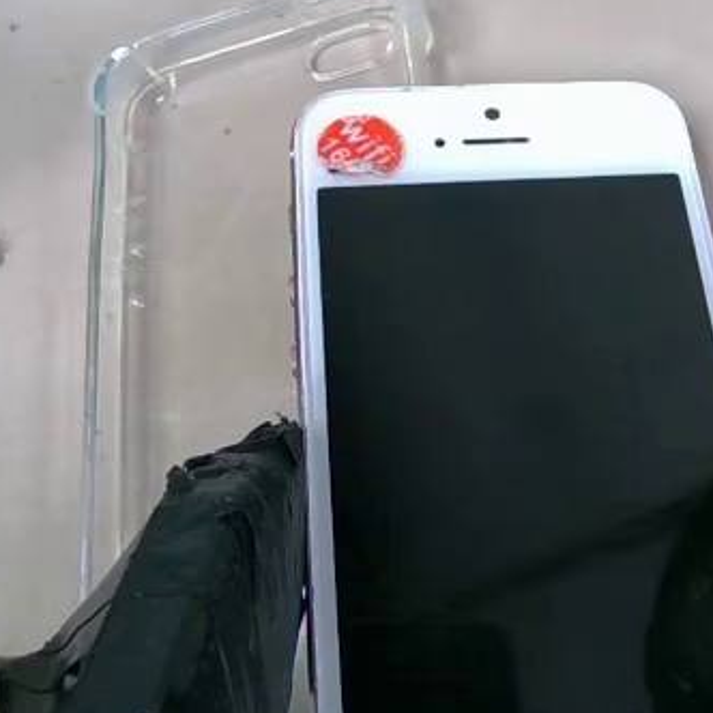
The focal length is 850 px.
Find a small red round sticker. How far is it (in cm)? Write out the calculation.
Position in the image: (361, 144)
Edge pixels: (318, 144), (402, 144)
Apparent size = 402 − 318 = 84 px
True size ≈ 1.2 cm
Depth = focal length × true size ÷ apparent size = 850 × 1.2 ÷ 84 = 12.1 cm
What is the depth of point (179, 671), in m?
0.058
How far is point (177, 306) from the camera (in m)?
0.136
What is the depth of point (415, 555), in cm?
9.6
